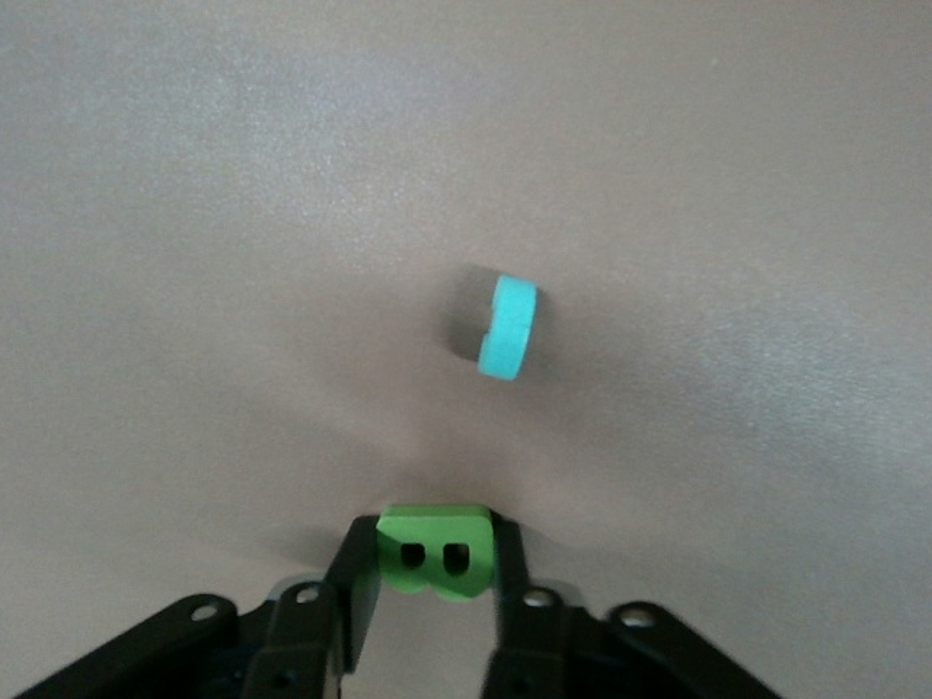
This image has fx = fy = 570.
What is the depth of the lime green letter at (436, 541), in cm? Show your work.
Real span ≈ 2.2 cm
Endpoints: (436, 506), (436, 591)
Span in pixels = 591 - 506 = 85 px
Depth = focal length * real span / span in pixels = 570 * 2.2 / 85 = 14.8 cm
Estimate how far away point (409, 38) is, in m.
0.135
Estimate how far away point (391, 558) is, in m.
0.144
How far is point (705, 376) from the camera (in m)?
0.148
